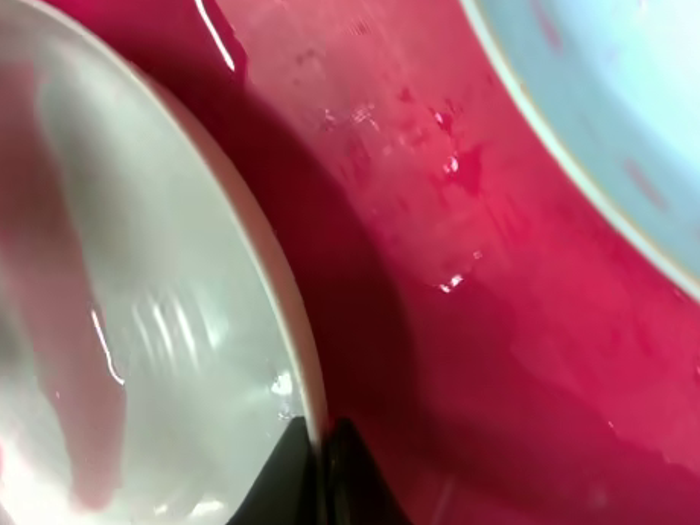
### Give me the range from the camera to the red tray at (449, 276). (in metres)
0.089 metres.

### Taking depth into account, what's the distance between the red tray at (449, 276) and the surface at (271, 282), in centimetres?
3.2 centimetres.

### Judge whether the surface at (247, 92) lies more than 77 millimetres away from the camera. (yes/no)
Yes.

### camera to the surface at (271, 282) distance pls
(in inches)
3.6 inches.

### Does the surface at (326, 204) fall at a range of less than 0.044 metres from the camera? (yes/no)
No.

